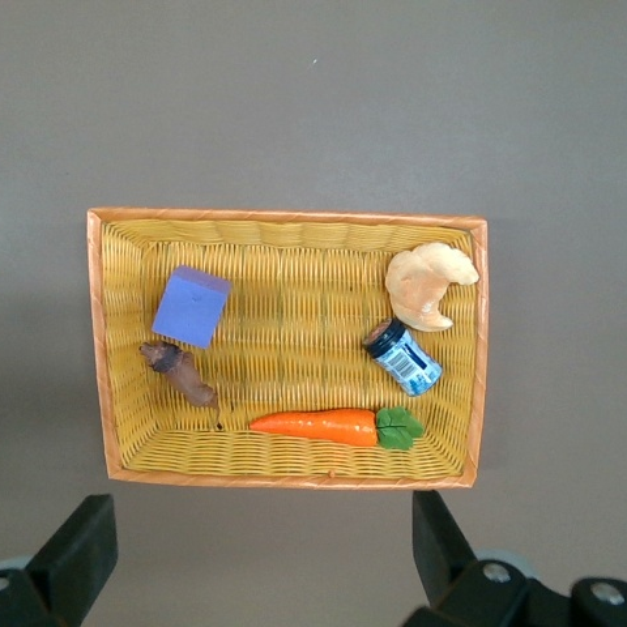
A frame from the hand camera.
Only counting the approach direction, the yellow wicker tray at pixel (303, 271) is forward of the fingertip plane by 16.0 in.
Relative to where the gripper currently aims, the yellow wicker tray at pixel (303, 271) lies 0.8 in right and 2.5 in up.
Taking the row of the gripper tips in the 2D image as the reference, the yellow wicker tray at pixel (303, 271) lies above it.
